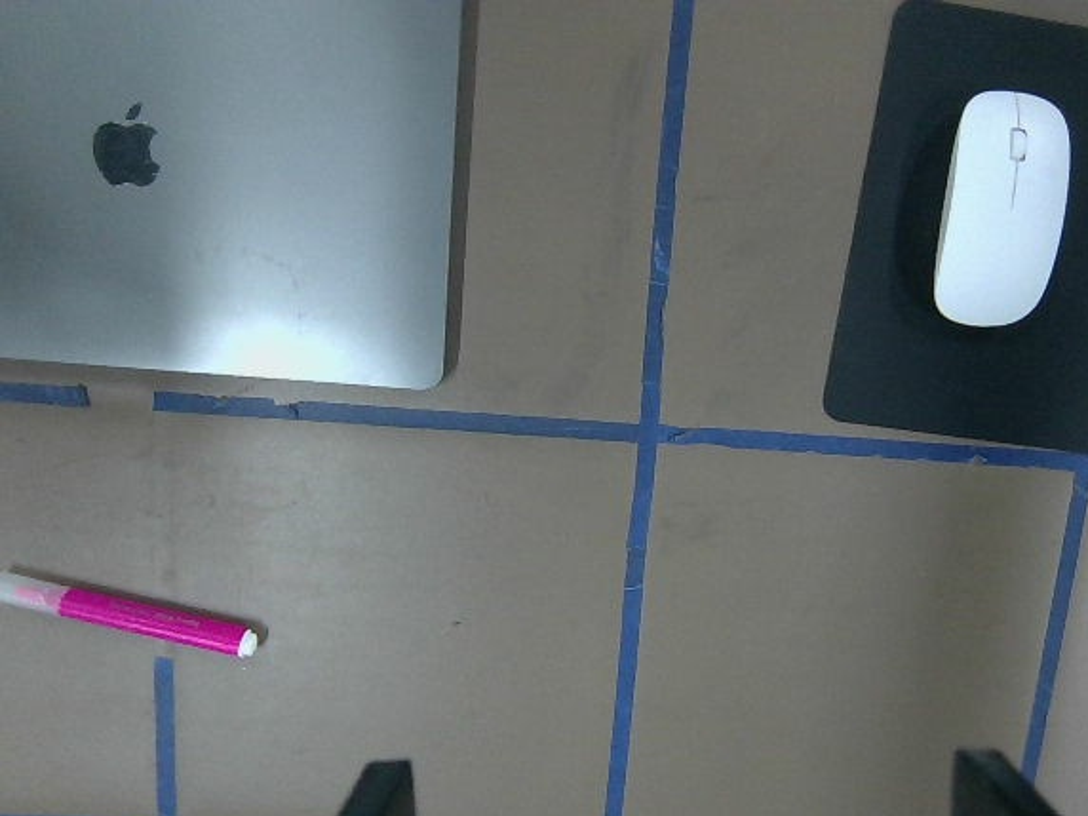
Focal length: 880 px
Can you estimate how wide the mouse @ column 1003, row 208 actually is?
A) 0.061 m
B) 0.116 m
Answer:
A
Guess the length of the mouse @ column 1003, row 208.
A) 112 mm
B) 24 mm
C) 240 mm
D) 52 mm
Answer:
A
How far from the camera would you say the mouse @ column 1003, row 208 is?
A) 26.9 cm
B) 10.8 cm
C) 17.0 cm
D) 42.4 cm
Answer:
D
